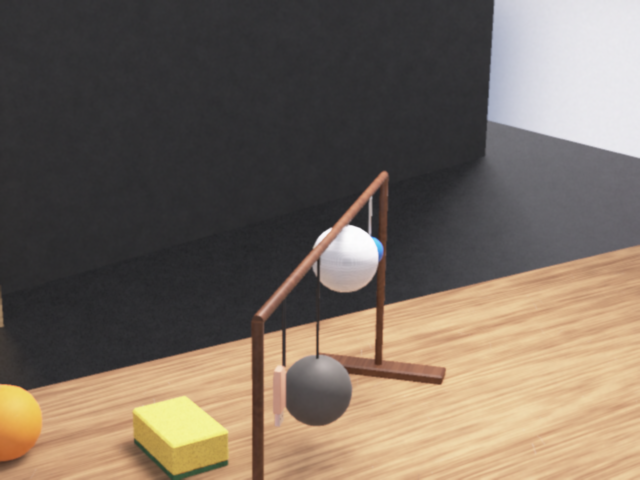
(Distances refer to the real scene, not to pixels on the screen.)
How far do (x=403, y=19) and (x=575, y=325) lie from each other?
3.971 m

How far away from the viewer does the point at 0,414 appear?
1091 mm

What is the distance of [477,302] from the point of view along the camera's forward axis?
158.4cm

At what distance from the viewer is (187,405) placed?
1.165m

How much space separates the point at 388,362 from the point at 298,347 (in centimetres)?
13.2

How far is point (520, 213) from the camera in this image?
501.3cm

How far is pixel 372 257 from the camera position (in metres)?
1.096

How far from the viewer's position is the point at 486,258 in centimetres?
438.5

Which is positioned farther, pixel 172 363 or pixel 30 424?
pixel 172 363

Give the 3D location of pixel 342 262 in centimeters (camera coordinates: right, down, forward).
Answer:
(2.2, 2.2, 108.2)

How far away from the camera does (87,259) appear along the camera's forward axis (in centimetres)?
416.6

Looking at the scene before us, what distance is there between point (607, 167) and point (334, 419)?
16.793ft

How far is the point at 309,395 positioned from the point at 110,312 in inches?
111.98

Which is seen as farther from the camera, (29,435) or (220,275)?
(220,275)

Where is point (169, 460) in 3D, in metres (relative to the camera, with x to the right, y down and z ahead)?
(-0.148, 0.216, 1.090)

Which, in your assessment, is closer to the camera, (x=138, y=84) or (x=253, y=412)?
(x=253, y=412)

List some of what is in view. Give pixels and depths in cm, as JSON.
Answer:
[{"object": "ball", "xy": [317, 390], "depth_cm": 101.2}, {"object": "plug", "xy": [279, 394], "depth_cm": 91.2}]

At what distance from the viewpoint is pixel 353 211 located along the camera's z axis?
1.114m
